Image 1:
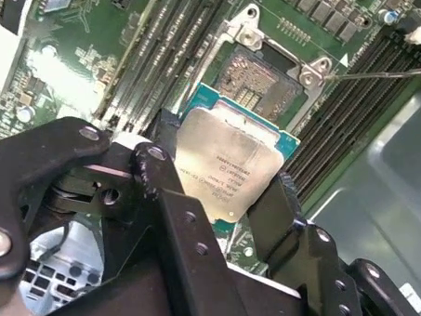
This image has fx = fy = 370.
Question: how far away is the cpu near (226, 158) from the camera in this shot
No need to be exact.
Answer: 0.15 m or so.

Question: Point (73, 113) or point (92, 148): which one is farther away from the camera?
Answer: point (73, 113)

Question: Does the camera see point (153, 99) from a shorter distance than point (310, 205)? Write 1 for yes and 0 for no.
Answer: 1

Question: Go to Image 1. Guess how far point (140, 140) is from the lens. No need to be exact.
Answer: It's roughly 0.13 m from the lens.

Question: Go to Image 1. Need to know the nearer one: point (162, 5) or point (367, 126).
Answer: I'd say point (162, 5).

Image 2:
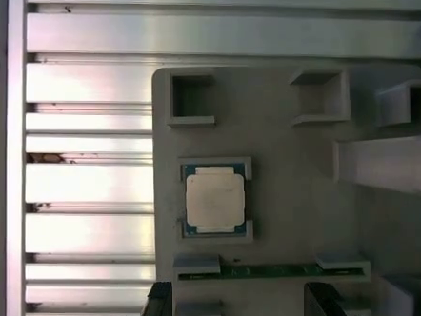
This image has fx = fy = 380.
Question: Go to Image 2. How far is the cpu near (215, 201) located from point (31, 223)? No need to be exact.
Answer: About 0.15 m apart.

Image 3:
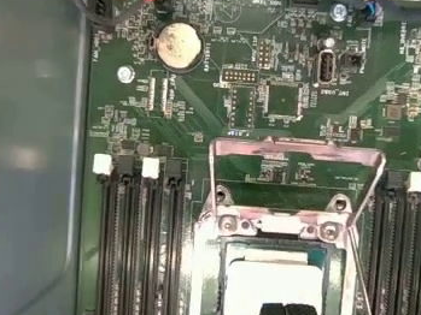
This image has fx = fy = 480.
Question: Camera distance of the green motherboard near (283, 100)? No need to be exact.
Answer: It's 0.22 m away.

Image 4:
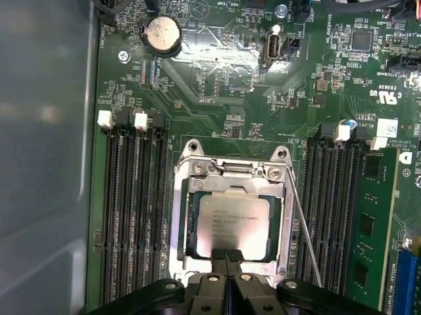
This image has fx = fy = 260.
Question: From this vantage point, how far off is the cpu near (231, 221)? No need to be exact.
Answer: It's 0.16 m away.

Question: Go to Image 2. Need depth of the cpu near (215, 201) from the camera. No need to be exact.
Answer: 0.28 m or so.

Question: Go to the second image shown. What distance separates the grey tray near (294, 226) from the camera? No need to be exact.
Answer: 0.30 m from the camera.

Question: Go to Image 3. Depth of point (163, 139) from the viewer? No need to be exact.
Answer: That's 0.23 m.

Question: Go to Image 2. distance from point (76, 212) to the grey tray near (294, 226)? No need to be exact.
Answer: 0.17 m or so.

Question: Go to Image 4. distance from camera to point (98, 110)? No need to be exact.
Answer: I'd estimate 0.16 m.

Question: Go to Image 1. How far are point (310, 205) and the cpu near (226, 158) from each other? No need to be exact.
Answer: About 0.16 m, straight-line.

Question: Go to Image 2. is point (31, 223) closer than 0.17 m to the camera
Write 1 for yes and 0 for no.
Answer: 0

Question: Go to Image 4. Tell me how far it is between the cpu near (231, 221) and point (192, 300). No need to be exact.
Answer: Roughly 0.07 m.

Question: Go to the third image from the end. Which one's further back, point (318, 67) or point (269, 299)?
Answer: Looks like point (269, 299).

